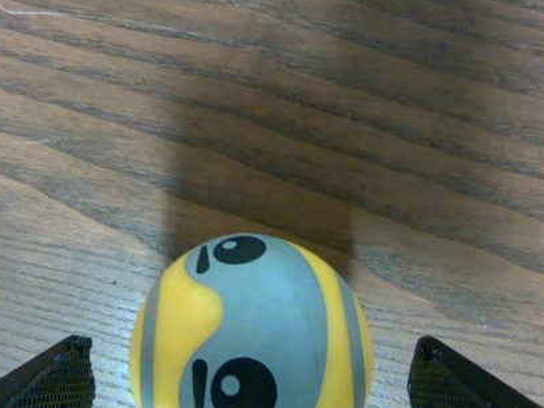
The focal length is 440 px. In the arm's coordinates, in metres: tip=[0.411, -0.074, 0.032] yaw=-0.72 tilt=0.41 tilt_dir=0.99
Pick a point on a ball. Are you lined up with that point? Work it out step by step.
Ball: at (250, 341)
Spot straight below the gripper: (239, 361)
Error right in the image: about 0.003 m
Error up in the image: about 0.009 m
Image right, in the arm's axes = (cos(yaw), sin(yaw)) = (cos(-0.72), sin(-0.72)) = (0.752, -0.659)
Image up, in the arm's axes = (-sin(yaw), cos(yaw)) = (0.659, 0.752)
Move = error right * image right + error up * image up = 0.003 * (0.752, -0.659) + 0.009 * (0.659, 0.752) = (0.008, 0.005) m
New position = tip + move = (0.411, -0.074) + (0.008, 0.005) = (0.419, -0.069) m
Distance to move = sqrt(0.008^2 + 0.005^2) = 0.009 m
Lined up (within 0.02 m)? 0.009 < 0.02, so yes
